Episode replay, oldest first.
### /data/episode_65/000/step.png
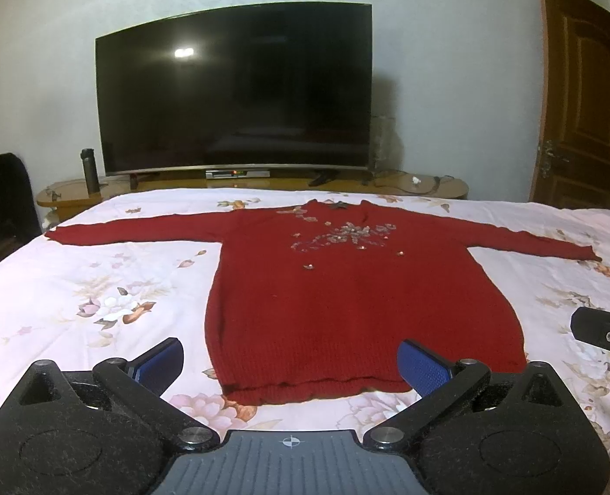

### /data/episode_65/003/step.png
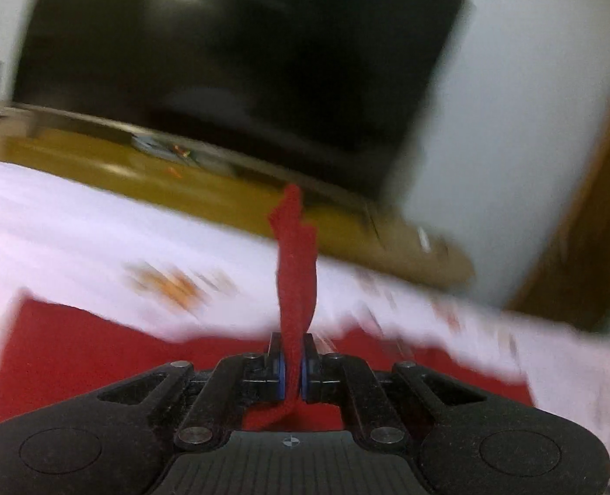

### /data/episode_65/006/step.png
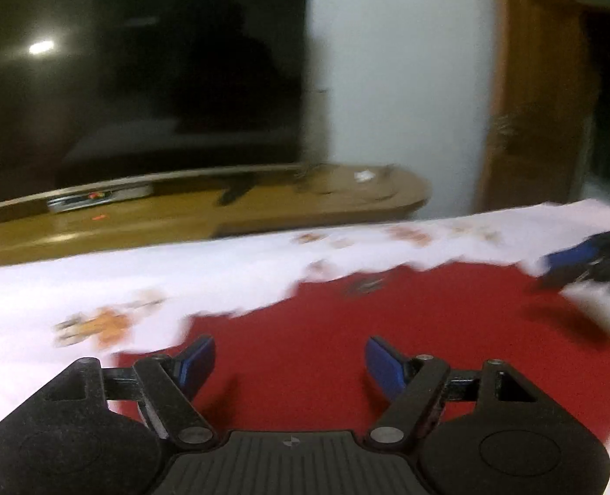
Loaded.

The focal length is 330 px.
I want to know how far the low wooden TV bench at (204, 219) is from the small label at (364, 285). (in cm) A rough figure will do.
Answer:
45 cm
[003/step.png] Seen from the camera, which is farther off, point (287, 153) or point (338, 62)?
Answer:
point (287, 153)
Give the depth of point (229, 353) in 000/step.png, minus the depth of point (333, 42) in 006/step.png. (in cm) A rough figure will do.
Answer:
-65 cm
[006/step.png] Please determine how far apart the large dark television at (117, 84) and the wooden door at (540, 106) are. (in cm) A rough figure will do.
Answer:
175 cm
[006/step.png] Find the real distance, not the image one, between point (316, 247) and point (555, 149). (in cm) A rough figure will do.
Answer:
176 cm
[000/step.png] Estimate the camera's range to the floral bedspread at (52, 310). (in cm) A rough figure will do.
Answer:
36 cm
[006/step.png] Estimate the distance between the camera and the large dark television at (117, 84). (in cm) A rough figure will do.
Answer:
60 cm
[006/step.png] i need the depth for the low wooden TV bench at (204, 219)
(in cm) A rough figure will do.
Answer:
67 cm
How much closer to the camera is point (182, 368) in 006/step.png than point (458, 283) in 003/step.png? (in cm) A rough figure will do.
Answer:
75 cm
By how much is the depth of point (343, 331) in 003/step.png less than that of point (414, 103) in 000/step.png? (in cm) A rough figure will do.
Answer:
109 cm
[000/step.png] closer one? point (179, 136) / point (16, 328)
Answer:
point (16, 328)
